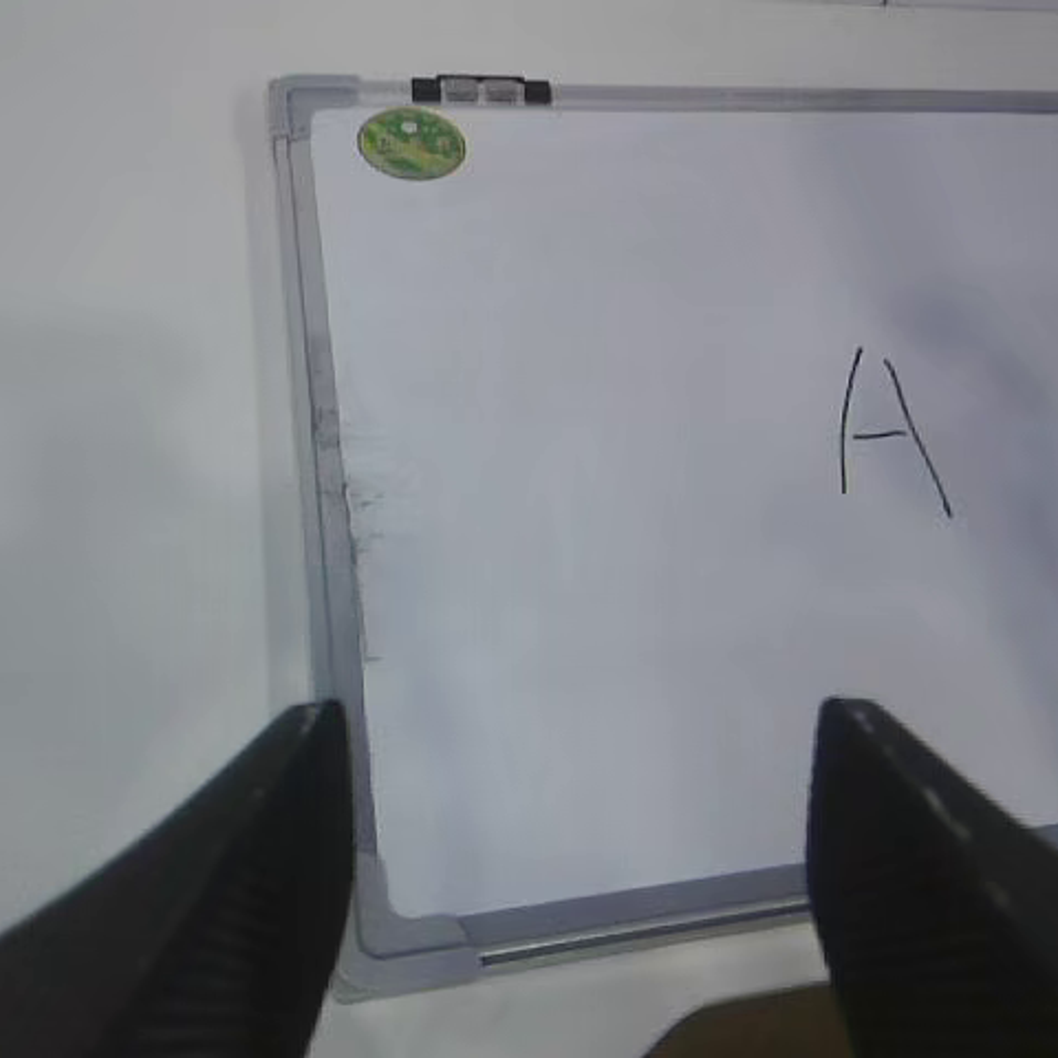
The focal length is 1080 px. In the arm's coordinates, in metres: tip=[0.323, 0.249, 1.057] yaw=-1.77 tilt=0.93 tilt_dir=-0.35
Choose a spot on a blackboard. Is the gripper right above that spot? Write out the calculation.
Blackboard: pixel (309, 439)
Spot straight below the gripper: (401, 1020)
Offset right in the picture ≈ -0.057 m
Offset up in the picture ≈ 0.215 m
Picture right, in the arm's axes = (cos(yaw), sin(yaw)) = (cos(-1.77), sin(-1.77)) = (-0.198, -0.980)
Picture up, in the arm's axes = (-sin(yaw), cos(yaw)) = (0.980, -0.198)
Move = offset right × picture right + offset up × picture up = -0.057 × (-0.198, -0.980) + 0.215 × (0.980, -0.198) = (0.222, 0.013) m
Target = tip + move = (0.323, 0.249) + (0.222, 0.013) = (0.545, 0.262) m
Distance to move = √(0.222² + 0.013²) = 0.222 m
Lined up (within 0.02 m)? 0.222 ≥ 0.02, so no
